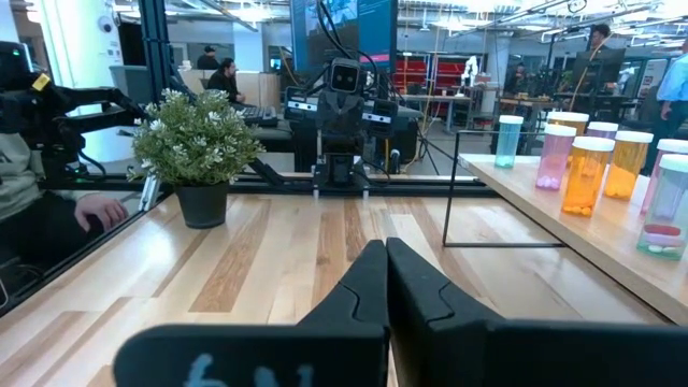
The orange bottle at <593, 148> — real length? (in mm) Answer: Estimated 61 mm.
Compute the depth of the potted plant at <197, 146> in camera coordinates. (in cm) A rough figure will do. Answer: Roughly 50 cm.
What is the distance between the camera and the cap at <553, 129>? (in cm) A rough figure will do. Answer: It's roughly 34 cm from the lens.
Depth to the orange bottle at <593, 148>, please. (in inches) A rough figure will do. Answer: Maybe 10 in.
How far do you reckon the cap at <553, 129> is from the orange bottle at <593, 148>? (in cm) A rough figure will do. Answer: Approximately 8 cm.
